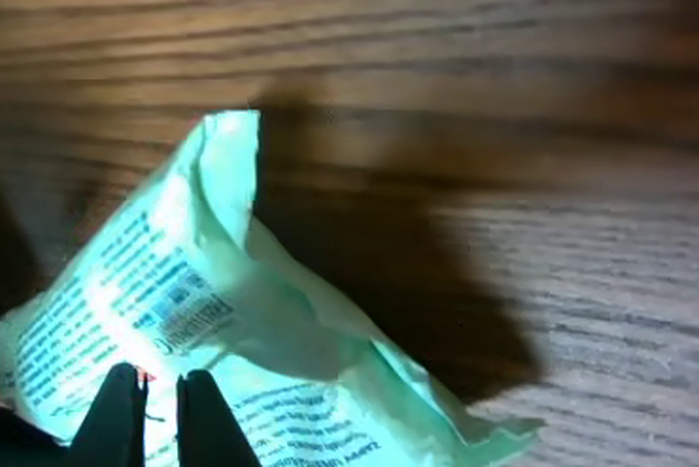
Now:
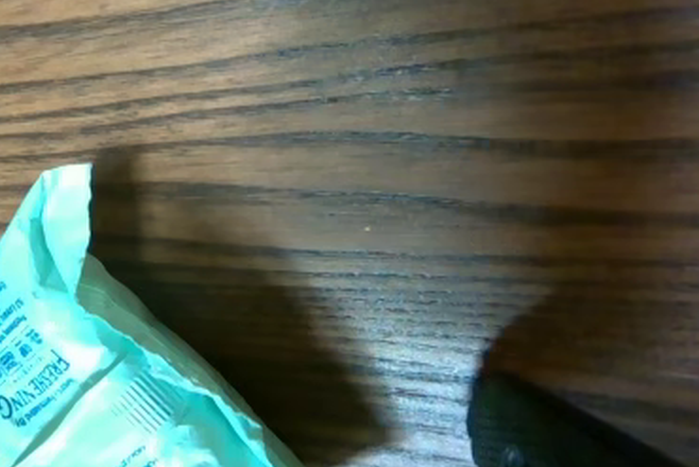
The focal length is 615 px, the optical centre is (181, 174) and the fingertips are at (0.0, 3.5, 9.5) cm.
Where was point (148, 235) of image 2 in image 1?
[306, 159]
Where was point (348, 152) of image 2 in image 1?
[535, 79]
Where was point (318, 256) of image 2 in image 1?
[489, 186]
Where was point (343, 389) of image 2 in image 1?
[498, 322]
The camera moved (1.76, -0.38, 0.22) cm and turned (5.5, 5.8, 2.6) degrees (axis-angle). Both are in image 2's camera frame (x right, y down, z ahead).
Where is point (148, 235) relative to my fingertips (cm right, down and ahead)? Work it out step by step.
Match in image 1: (306, 159)
Lens distortion: small
With the camera's turn undone = (306, 159) rotated by (-5.5, -5.8, -2.6) degrees = (243, 214)
Shift in x = 243 - 148 = 95 px
Pixels from centre = 243 - 181 = 62 px
Depth = (focal length · move right - pixels from centre · move ahead) / shift = (615 · 1.76 - 62 · 0.22) / 95 = (1082.4 - 13.64) / 95 = 1068.76 / 95 = 11.3 cm
Right of the camera = (x - centre x) · depth / focal length = (148 - 181) · 11.3 / 615 = -0.6 cm
Down from the camera = (y - centre y) · depth / focal length = (235 - 174) · 11.3 / 615 = 1.1 cm
From the fingertips = (right, down, depth) - fingertips = (-0.6, 1.1, 11.3) - (0.0, 3.5, 9.5) = (-0.6, -2.4, 1.8) cm
Between the fingers? no
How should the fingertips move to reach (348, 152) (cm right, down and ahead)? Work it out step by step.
Match in image 1: (535, 79)
Lens distortion: small
With the camera's turn undone = (535, 79) rotated by (-5.5, -5.8, -2.6) degrees = (450, 128)
Shift in x = 450 - 348 = 102 px
Pixels from centre = 450 - 181 = 269 px
Depth = (focal length · move right - pixels from centre · move ahead) / shift = (615 · 1.76 - 269 · 0.22) / 102 = (1082.4 - 59.18) / 102 = 1023.22 / 102 = 10.0 cm
Right of the camera = (x - centre x) · depth / focal length = (348 - 181) · 10.0 / 615 = 2.7 cm
Down from the camera = (y - centre y) · depth / focal length = (152 - 174) · 10.0 / 615 = -0.4 cm
From the fingertips = (right, down, depth) - fingertips = (2.7, -0.4, 10.0) - (0.0, 3.5, 9.5) = (2.7, -3.9, 0.5) cm
Between the fingers? no
